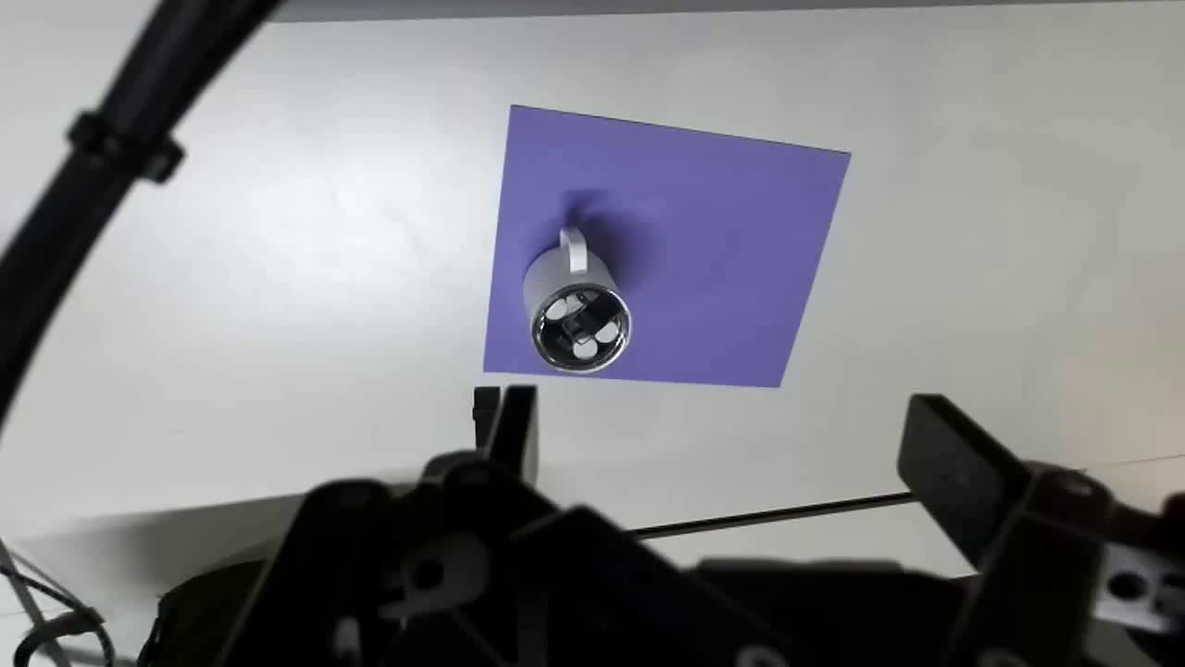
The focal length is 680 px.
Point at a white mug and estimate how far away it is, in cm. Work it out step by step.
Pixel: (578, 313)
Opposite edges: (544, 253), (601, 368)
Size in pixels = sqrt((601 - 544)^2 + (368 - 253)^2) = 128 px
Real size ≈ 11.6 cm
Depth = focal length * real size / size in pixels = 680 * 11.6 / 128 = 61.6 cm
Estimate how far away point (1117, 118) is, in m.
0.685
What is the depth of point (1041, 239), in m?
0.735
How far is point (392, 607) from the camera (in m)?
0.112
